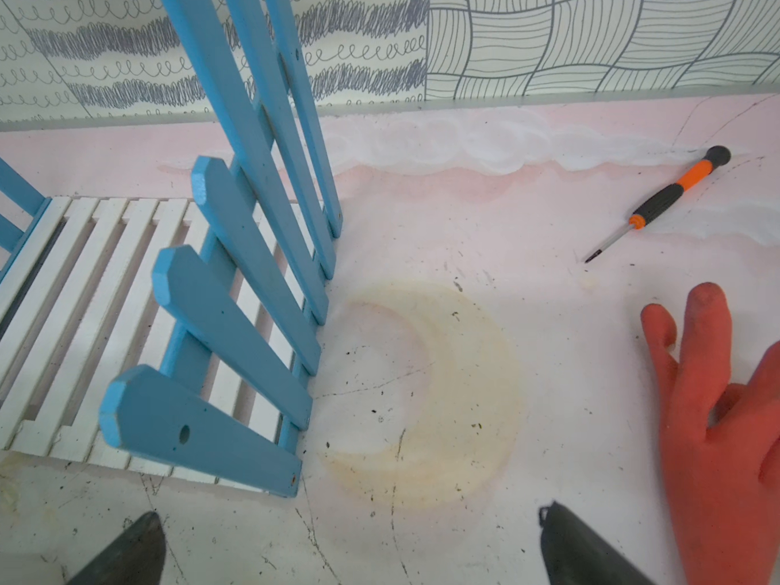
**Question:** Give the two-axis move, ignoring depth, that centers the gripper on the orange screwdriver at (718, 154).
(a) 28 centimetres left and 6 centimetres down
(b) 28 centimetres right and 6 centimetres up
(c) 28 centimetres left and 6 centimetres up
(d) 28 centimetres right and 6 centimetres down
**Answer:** b

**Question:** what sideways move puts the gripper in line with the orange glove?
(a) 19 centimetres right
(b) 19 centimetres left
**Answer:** a

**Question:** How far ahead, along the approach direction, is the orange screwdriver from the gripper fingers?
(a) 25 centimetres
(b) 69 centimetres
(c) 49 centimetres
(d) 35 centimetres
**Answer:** a

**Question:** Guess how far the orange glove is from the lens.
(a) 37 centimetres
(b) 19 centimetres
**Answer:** b

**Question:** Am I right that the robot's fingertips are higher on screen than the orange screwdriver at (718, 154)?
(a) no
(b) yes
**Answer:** a

